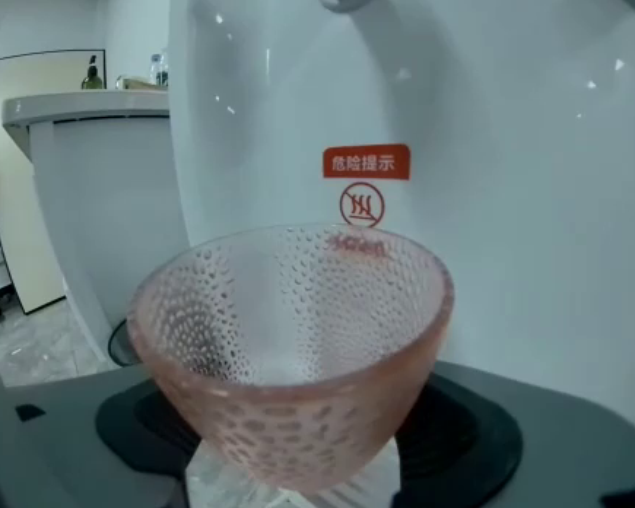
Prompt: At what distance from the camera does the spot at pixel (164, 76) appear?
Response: 0.419 m

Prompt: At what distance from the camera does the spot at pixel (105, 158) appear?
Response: 0.323 m

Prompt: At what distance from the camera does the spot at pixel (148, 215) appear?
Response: 0.435 m

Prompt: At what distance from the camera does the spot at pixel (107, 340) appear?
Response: 0.349 m

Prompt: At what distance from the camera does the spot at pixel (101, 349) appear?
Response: 0.334 m

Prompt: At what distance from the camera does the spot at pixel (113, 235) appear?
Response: 0.368 m

